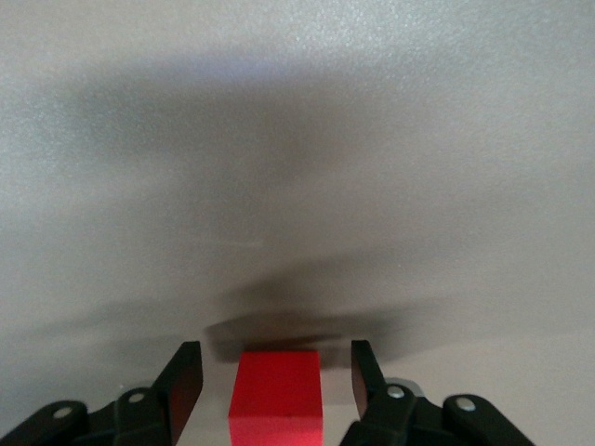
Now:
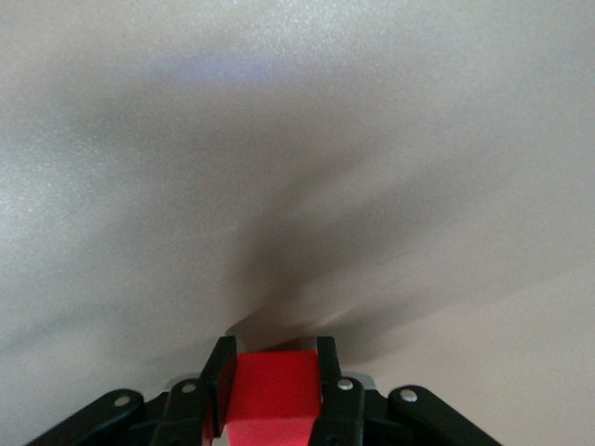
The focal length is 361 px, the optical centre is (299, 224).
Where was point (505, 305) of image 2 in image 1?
[485, 379]
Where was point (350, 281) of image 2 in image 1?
[350, 321]
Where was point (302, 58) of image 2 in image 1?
[370, 110]
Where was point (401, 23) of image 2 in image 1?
[466, 104]
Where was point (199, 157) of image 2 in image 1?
[247, 172]
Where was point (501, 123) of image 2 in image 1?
[529, 215]
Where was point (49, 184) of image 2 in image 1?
[97, 158]
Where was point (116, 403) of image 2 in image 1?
on the gripper
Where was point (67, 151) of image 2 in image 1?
[124, 133]
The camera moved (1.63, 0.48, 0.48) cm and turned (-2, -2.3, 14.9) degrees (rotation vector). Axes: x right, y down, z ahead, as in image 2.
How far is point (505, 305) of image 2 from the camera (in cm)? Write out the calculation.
Same point in image 1: (485, 379)
Lens distortion: small
Corrected for the turn = (485, 379) rotated by (2, 2.3, -14.9) degrees = (534, 313)
Disparity in x = 534 - 505 = 29 px
Pixels from centre = 534 - 299 = 235 px
Depth = (focal length * move right - pixels from centre * move ahead) / disparity = (361 * 1.63 - 235 * 0.48) / 29 = (588.43 - 112.8) / 29 = 475.63 / 29 = 16.4 cm
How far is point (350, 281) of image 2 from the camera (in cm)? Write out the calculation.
Same point in image 1: (350, 321)
Lens distortion: small
Corrected for the turn = (350, 321) rotated by (2, 2.3, -14.9) degrees = (386, 290)
Disparity in x = 386 - 350 = 36 px
Pixels from centre = 386 - 299 = 87 px
Depth = (focal length * move right - pixels from centre * move ahead) / disparity = (361 * 1.63 - 87 * 0.48) / 36 = (588.43 - 41.76) / 36 = 546.67 / 36 = 15.2 cm
